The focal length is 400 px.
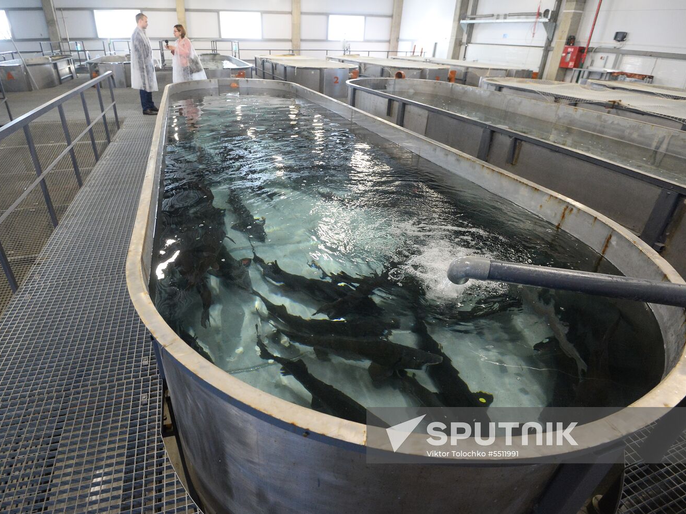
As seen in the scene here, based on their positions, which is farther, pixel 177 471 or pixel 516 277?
pixel 177 471

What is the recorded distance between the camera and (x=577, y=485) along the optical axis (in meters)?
1.13

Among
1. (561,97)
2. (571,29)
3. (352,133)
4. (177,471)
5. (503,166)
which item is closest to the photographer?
(177,471)

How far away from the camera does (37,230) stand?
14.8 ft

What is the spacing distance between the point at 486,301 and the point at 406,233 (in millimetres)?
901

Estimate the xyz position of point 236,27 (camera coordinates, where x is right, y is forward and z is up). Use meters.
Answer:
(-4.92, 18.45, 10.57)

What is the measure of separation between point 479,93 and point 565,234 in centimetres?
612

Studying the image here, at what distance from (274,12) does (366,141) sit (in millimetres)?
16946

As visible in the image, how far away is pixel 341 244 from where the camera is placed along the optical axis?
119 inches

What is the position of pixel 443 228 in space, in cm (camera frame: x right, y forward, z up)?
(81, 324, 23)

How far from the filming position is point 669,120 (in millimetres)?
5215

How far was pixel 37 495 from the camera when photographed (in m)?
1.37

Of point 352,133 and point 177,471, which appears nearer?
point 177,471

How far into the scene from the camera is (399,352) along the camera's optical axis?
200 centimetres

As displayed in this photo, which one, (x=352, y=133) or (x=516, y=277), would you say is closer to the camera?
(x=516, y=277)

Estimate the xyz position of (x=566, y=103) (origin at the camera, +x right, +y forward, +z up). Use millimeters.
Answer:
(3800, 6853, 2614)

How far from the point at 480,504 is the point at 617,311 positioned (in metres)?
1.67

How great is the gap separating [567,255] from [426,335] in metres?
1.22

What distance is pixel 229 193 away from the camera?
3.86 m

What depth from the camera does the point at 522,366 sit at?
2059mm

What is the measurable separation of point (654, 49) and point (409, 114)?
7.37 m

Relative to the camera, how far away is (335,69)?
9523 millimetres

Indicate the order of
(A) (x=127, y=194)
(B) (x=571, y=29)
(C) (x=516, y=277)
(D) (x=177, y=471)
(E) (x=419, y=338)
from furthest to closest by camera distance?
(B) (x=571, y=29), (A) (x=127, y=194), (E) (x=419, y=338), (D) (x=177, y=471), (C) (x=516, y=277)
